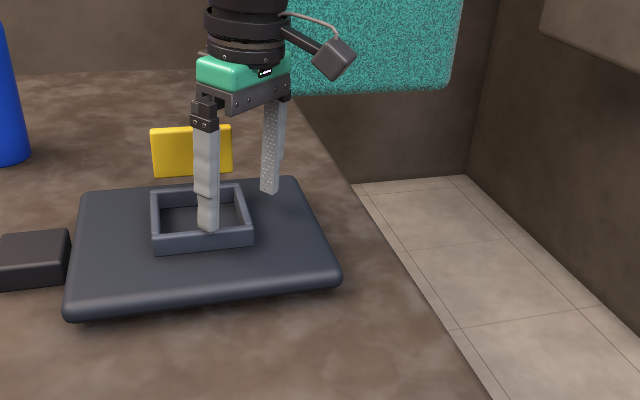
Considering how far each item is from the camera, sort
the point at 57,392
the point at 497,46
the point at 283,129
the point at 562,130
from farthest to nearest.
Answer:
the point at 497,46 → the point at 562,130 → the point at 283,129 → the point at 57,392

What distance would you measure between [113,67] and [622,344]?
1.80m

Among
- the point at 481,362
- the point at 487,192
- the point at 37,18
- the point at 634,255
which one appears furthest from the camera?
the point at 487,192

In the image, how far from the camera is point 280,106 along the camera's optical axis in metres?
0.52

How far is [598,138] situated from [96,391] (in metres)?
1.69

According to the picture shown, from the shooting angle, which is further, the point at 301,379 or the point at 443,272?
the point at 443,272

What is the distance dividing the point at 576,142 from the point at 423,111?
0.65 meters

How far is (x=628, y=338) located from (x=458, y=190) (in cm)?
91.4

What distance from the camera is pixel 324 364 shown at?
447mm

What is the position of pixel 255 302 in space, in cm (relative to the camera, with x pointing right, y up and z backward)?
(-5.8, -9.3, -50.8)

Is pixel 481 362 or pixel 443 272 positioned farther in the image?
pixel 443 272

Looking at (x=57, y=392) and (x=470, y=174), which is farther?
(x=470, y=174)

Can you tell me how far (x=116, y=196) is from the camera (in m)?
0.60

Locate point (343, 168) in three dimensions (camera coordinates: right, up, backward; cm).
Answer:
(9.7, 13.0, -231.8)

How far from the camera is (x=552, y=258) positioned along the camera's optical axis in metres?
1.97

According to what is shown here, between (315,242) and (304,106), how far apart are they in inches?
64.68

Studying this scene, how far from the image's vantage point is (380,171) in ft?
7.79

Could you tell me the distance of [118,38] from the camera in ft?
6.03

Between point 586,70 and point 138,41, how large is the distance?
4.707ft

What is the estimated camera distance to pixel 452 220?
2.16 meters

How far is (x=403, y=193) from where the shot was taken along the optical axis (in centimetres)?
232.2

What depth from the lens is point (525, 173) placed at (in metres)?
2.08

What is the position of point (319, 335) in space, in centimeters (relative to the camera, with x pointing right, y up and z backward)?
(0.0, -11.5, -47.5)
